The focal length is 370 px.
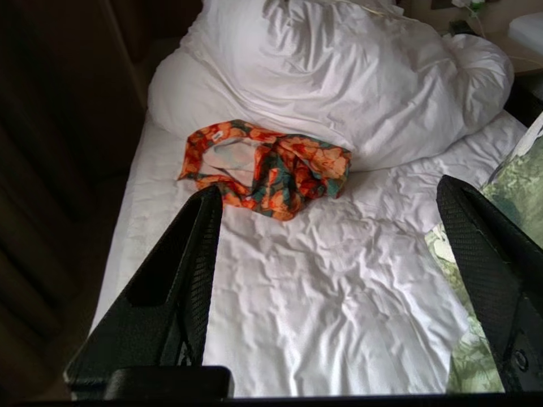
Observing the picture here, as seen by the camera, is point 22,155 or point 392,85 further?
point 22,155

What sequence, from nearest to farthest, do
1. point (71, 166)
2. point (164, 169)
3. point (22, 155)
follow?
point (164, 169)
point (22, 155)
point (71, 166)

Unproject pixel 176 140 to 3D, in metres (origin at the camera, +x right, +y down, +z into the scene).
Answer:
(-0.290, -0.193, 1.133)

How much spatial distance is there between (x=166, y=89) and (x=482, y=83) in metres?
0.93

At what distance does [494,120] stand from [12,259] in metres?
1.61

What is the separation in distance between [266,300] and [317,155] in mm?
369

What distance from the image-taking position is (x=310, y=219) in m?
0.85

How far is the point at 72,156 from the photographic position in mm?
1728

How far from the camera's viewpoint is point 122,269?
79.9 cm

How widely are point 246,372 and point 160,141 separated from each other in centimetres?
78.8

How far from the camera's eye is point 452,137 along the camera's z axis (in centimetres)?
93.7

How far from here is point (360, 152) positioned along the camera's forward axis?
0.91 metres

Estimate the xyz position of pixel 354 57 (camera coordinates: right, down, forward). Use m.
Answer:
(0.200, -0.354, 0.869)

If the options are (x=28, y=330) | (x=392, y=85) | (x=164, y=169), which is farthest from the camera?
(x=28, y=330)

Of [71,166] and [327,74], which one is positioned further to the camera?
[71,166]

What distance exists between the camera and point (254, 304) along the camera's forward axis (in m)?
0.69

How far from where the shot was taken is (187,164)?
996mm

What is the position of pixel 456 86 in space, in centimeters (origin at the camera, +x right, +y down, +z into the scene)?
(49.1, -31.3, 93.4)

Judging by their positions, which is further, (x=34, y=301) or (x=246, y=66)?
(x=34, y=301)

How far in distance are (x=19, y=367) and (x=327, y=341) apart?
3.318ft

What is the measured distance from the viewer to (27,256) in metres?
1.28

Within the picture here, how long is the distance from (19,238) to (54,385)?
1.638 feet

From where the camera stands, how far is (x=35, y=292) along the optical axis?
128.2cm
